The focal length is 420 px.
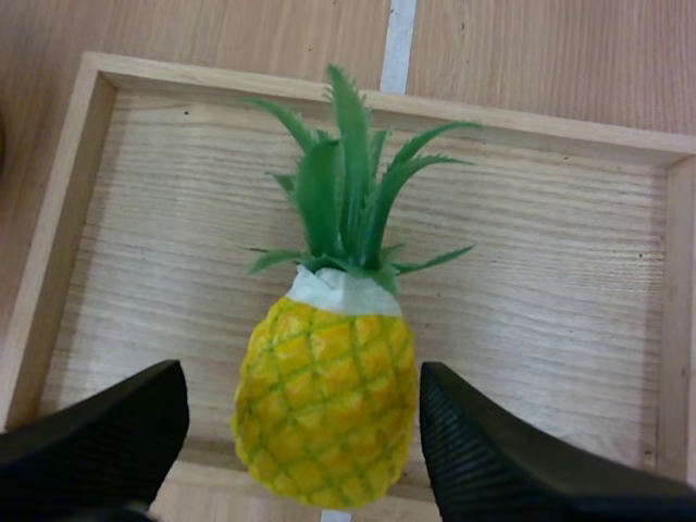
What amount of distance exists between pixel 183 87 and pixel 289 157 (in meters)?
0.05

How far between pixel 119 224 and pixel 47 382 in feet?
0.23

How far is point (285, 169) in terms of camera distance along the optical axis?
18.2 centimetres

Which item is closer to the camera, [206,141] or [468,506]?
[468,506]

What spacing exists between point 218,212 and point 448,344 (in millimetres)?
111

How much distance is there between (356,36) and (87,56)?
117 mm

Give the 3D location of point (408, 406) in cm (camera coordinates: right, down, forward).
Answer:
(1.7, 4.2, 12.5)

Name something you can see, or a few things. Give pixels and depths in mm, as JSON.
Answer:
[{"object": "wooden tray", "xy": [65, 218], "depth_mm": 169}, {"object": "pineapple", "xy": [327, 418], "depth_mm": 113}]

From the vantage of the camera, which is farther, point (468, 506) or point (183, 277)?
point (183, 277)

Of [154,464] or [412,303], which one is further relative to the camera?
[412,303]

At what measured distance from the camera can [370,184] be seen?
0.13m

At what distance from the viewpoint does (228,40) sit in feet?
0.66

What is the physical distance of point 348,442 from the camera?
0.11 metres

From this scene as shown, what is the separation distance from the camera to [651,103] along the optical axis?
194 millimetres

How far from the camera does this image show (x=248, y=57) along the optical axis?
0.652 ft

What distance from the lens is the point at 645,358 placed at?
0.17 metres

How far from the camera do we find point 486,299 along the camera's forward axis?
6.82 inches

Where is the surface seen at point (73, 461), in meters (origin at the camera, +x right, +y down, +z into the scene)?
(-0.047, 0.033, 0.070)
